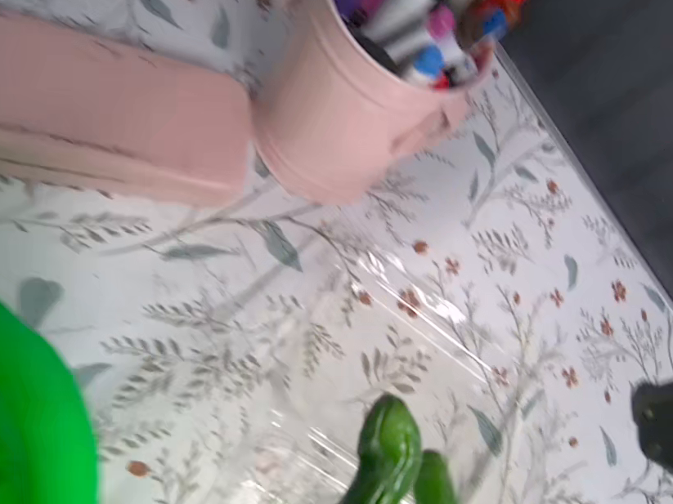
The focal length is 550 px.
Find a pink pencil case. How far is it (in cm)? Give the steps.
Location: (4, 94)
Endpoints: (50, 182), (77, 31)
Span in the image = √((77 - 50)² + (182 - 31)²) = 153 px
Actual span ≈ 7.2 cm
Distance from the camera = focal length · actual span / span in the image = 550 · 7.2 / 153 = 25.9 cm
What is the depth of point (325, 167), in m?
0.308
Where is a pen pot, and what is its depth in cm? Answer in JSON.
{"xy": [343, 118], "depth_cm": 27.0}
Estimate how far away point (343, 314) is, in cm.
32.9
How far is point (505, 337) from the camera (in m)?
0.376
